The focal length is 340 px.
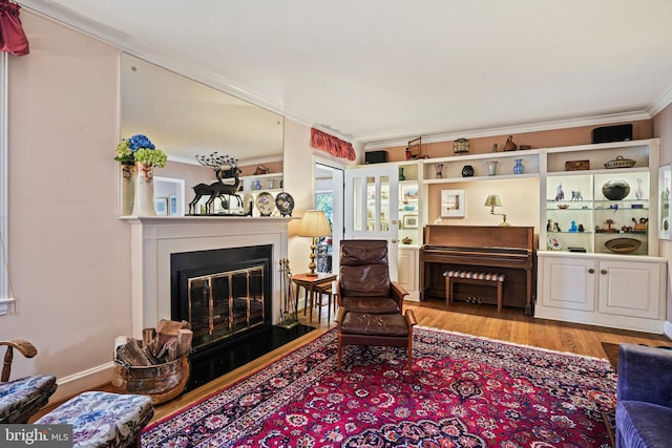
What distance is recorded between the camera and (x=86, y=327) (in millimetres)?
2398

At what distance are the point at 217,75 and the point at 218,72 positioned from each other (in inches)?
1.8

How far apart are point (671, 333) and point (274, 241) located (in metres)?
4.39

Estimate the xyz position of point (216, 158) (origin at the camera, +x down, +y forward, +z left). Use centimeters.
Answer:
(-64, 332, 117)

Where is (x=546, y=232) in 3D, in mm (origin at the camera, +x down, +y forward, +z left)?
(114, 4602, -2864)

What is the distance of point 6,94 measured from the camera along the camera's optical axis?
6.62 feet

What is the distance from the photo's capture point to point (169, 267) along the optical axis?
277 cm

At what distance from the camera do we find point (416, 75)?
3188mm

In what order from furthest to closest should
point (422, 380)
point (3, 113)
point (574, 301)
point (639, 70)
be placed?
point (574, 301)
point (639, 70)
point (422, 380)
point (3, 113)

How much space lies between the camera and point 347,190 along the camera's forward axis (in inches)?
219

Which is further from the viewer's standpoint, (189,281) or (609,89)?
(609,89)

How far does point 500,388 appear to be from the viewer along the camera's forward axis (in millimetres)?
2512

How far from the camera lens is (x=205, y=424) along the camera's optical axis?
6.66ft

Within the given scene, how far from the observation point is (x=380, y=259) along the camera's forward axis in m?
3.88

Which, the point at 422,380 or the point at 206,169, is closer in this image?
the point at 422,380

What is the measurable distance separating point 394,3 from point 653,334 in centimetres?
446

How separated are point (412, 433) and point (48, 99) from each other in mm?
3080

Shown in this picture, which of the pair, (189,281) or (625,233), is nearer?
(189,281)

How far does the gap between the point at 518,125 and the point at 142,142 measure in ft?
15.4

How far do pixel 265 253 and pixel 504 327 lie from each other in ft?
9.61

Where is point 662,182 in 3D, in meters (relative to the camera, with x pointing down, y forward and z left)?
(-0.47, 3.79, -3.65)

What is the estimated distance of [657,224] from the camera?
13.0 ft

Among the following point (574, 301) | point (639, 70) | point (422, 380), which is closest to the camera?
point (422, 380)
